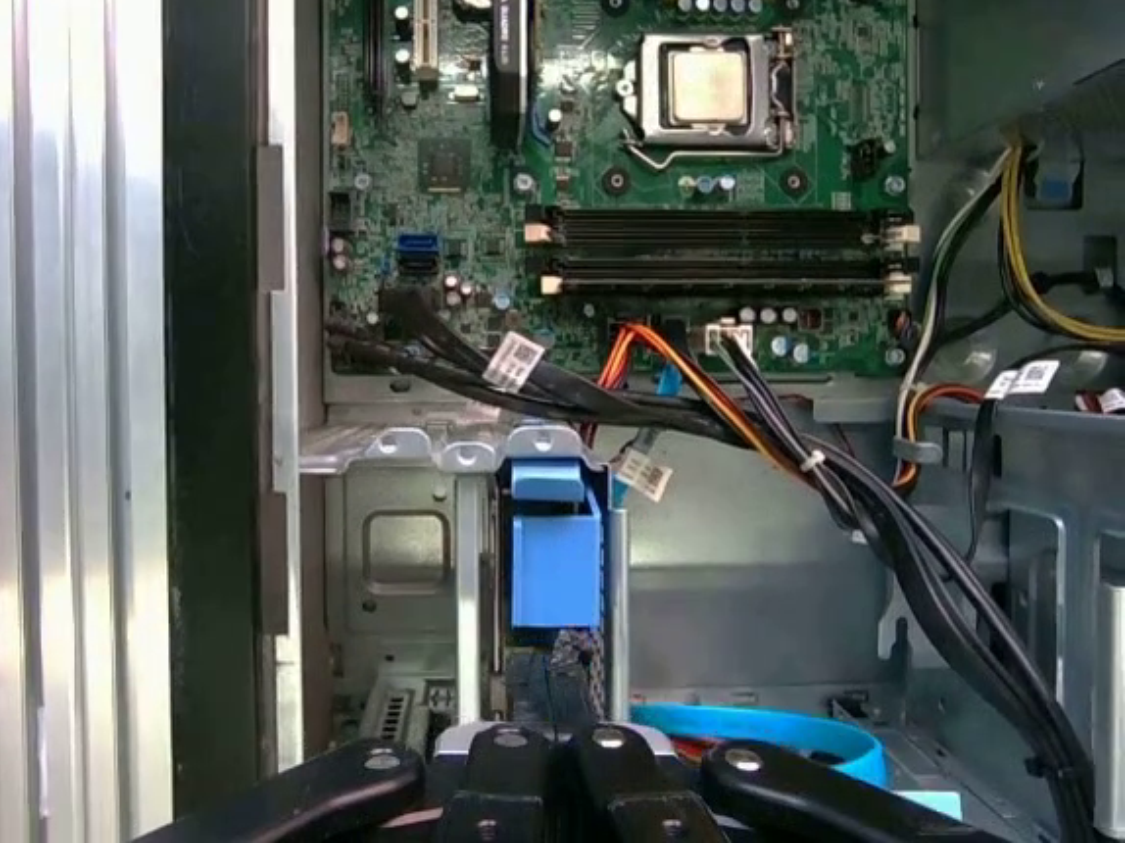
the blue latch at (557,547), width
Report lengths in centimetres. Probably around 2.1 centimetres.
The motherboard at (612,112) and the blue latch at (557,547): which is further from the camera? It's the motherboard.
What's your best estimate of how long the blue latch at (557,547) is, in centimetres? Maybe 4.0 centimetres.
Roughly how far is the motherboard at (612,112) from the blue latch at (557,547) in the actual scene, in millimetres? ~207 millimetres
